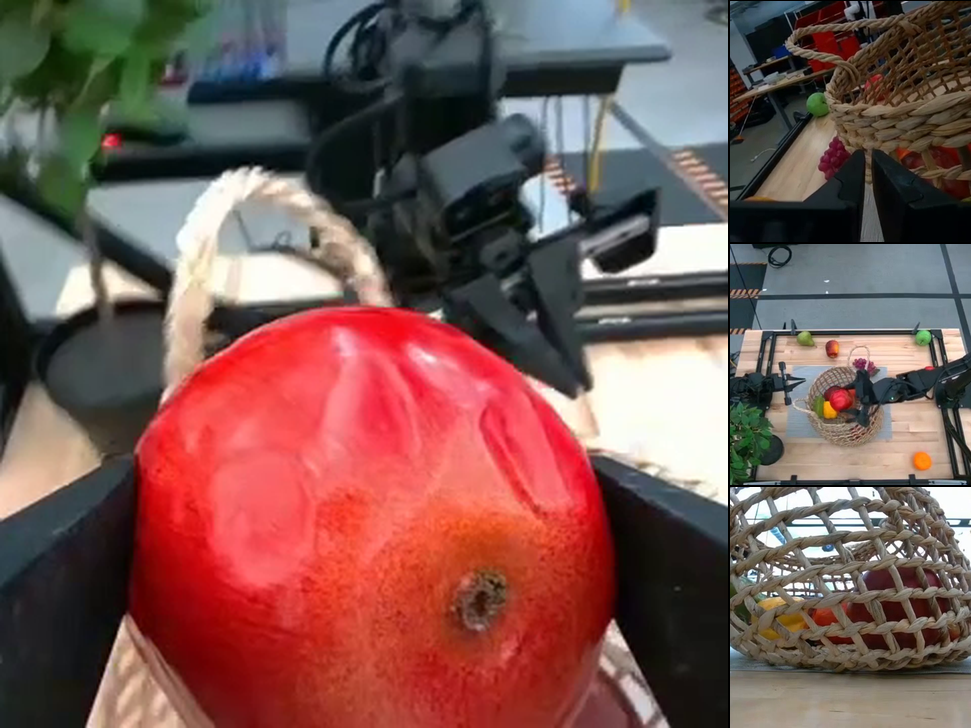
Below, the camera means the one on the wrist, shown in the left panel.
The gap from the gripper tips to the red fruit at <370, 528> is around 3.0 centimetres.
